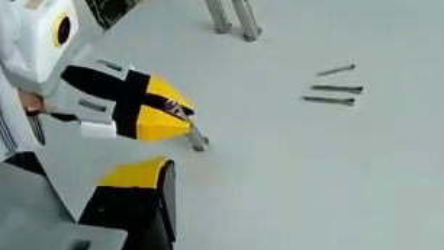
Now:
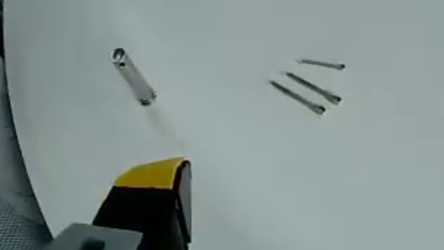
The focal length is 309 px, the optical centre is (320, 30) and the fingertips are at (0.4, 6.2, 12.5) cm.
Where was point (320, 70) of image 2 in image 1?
[337, 75]
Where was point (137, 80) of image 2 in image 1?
[193, 129]
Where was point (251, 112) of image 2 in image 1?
[297, 124]
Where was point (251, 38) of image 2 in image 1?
[272, 74]
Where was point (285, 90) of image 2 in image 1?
[316, 99]
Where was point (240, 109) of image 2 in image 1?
[286, 125]
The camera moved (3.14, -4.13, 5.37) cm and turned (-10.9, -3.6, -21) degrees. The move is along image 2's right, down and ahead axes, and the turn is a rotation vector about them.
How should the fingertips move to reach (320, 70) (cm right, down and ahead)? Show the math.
Match in image 1: (337, 75)
Lens distortion: small
With the camera's turn undone = (337, 75) rotated by (10.9, 3.6, 21) degrees = (349, 24)
Disparity in y = 24 − 70 = -46 px
Pixels from centre = 24 − 30 = -6 px
Depth = (focal length × move down − pixels from centre × move ahead) / disparity = (309 × (-4.13) − (-6) × 5.37) / (-46) = (-1276.17 − (-32.22)) / (-46) = -1243.95 / (-46) = 27.0 cm
Right of the camera = (x − centre x) × depth / focal length = (320 − 320) × 27.0 / 309 = 0.0 cm
Down from the camera = (y − centre y) × depth / focal length = (70 − 30) × 27.0 / 309 = 3.5 cm
Offset = (right, down, depth) − fingertips = (0.0, 3.5, 27.0) − (0.4, 6.2, 12.5) = (-0.4, -2.7, 14.5) cm
Is that point where the fingertips would close? no
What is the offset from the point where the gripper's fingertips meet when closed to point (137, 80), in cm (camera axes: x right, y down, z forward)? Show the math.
Match in image 1: (193, 129)
Lens distortion: too large to triangulate
Depth ≈ 21.3 cm
Right of the camera ≈ -14.7 cm
Down from the camera ≈ 4.0 cm
Offset = (right, down, depth) − fingertips = (-14.7, 4.0, 21.3) − (0.4, 6.2, 12.5) = (-15.1, -2.2, 8.8) cm
Is that point where the fingertips would close? no
